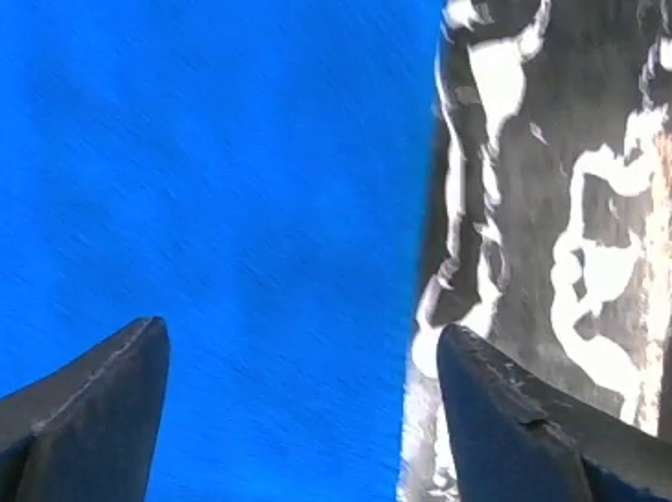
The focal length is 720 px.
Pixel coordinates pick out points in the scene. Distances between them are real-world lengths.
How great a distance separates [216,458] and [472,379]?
98 millimetres

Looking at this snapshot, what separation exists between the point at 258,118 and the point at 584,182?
90 mm

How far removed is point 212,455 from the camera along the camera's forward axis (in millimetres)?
195

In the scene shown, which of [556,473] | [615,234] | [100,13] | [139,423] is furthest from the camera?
[615,234]

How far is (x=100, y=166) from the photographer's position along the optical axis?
7.17 inches

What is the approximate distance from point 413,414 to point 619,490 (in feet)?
0.47

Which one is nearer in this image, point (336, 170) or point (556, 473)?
point (556, 473)

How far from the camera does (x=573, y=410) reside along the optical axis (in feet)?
0.33

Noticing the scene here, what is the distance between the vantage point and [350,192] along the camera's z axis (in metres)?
0.18

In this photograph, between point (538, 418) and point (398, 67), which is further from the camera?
point (398, 67)

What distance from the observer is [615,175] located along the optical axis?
0.20m

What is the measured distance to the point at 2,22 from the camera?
176mm

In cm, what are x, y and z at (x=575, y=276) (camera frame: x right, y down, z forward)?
(6.7, 0.7, 20.3)

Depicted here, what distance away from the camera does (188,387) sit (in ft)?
0.63

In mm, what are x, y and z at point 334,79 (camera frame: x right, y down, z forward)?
(-1, -42, 177)

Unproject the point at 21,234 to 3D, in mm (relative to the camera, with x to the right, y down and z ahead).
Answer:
(-83, -4, 185)

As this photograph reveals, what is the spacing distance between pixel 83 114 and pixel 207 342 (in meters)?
0.07

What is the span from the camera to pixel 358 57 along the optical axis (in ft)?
0.58

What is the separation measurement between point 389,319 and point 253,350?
0.04 metres

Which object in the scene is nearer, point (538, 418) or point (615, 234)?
point (538, 418)

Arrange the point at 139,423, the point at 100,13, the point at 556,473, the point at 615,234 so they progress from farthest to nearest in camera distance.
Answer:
the point at 615,234 → the point at 100,13 → the point at 139,423 → the point at 556,473

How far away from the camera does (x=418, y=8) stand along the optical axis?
173 millimetres

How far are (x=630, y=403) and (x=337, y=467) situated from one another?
0.09 m
